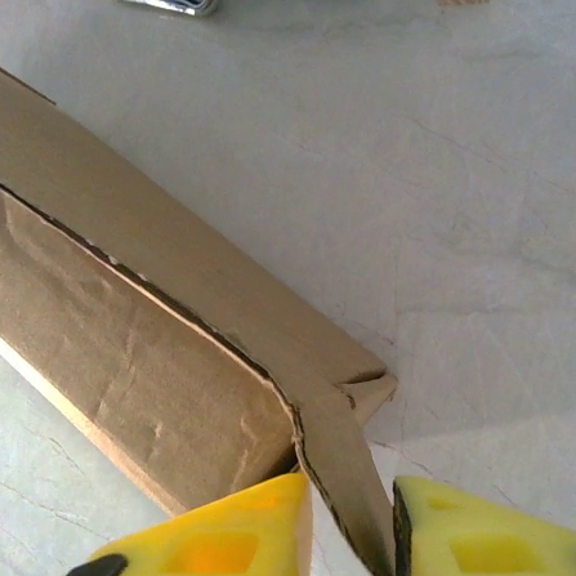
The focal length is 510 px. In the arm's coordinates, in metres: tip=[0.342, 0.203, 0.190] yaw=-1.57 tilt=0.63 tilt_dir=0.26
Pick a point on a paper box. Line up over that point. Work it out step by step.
Paper box: at (106, 336)
Spot straight below the gripper: (412, 426)
Gap right in the image: about -0.072 m
Gap up in the image: about 0.035 m
Image right, in the arm's axes = (cos(yaw), sin(yaw)) = (cos(-1.57), sin(-1.57)) = (0.001, -1.000)
Image up, in the arm's axes = (-sin(yaw), cos(yaw)) = (1.000, 0.001)
Move = gap right * image right + gap up * image up = -0.072 * (0.001, -1.000) + 0.035 * (1.000, 0.001) = (0.035, 0.072) m
New position = tip + move = (0.342, 0.203) + (0.035, 0.072) = (0.377, 0.275) m
Distance to move = sqrt(0.035^2 + 0.072^2) = 0.080 m
Lined up already (within 0.02 m)? 0.080 >= 0.02, so no
